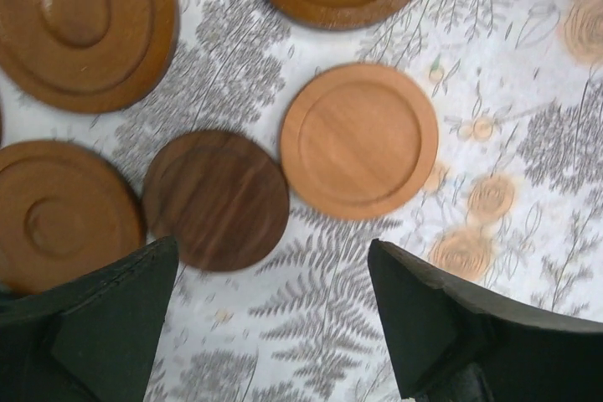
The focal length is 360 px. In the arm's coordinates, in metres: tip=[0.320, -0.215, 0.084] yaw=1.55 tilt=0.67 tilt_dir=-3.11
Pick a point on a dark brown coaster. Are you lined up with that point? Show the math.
Dark brown coaster: pixel (215, 196)
Going straight down, the gripper lands at: (278, 212)
Error right in the image ≈ -0.037 m
Error up in the image ≈ 0.009 m
Image right, in the arm's axes = (cos(yaw), sin(yaw)) = (cos(1.55), sin(1.55)) = (0.021, 1.000)
Image up, in the arm's axes = (-sin(yaw), cos(yaw)) = (-1.000, 0.021)
Move = error right * image right + error up * image up = -0.037 * (0.021, 1.000) + 0.009 * (-1.000, 0.021) = (-0.010, -0.037) m
Goal = tip + move = (0.320, -0.215) + (-0.010, -0.037) = (0.310, -0.252) m
Length of the move = sqrt((-0.010)^2 + (-0.037)^2) = 0.038 m
Lined up (within 0.02 m)? 0.038 >= 0.02, so no
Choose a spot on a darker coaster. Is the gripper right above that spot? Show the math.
Darker coaster: pixel (58, 224)
Going straight down, the gripper lands at: (278, 212)
Error right in the image ≈ -0.137 m
Error up in the image ≈ -0.010 m
Image right, in the arm's axes = (cos(yaw), sin(yaw)) = (cos(1.55), sin(1.55)) = (0.021, 1.000)
Image up, in the arm's axes = (-sin(yaw), cos(yaw)) = (-1.000, 0.021)
Move = error right * image right + error up * image up = -0.137 * (0.021, 1.000) + (-0.010) * (-1.000, 0.021) = (0.007, -0.137) m
Goal = tip + move = (0.320, -0.215) + (0.007, -0.137) = (0.327, -0.352) m
Length of the move = sqrt(0.007^2 + (-0.137)^2) = 0.137 m
Lined up (within 0.02 m)? 0.137 >= 0.02, so no
